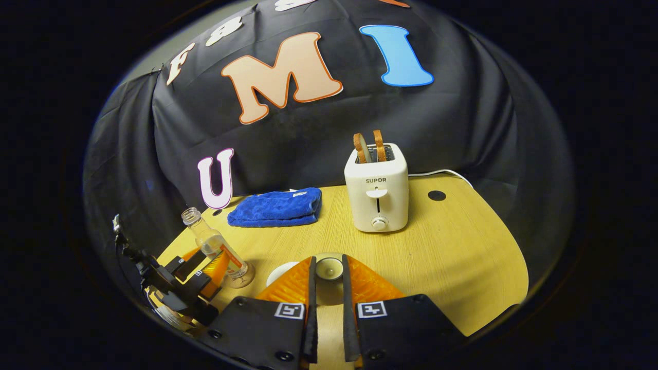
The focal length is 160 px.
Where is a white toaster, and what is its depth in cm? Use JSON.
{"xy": [376, 179], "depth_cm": 27.8}
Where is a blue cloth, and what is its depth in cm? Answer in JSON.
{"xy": [277, 208], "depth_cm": 51.7}
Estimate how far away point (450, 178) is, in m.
0.47
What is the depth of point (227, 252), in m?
0.25
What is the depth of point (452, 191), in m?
0.40
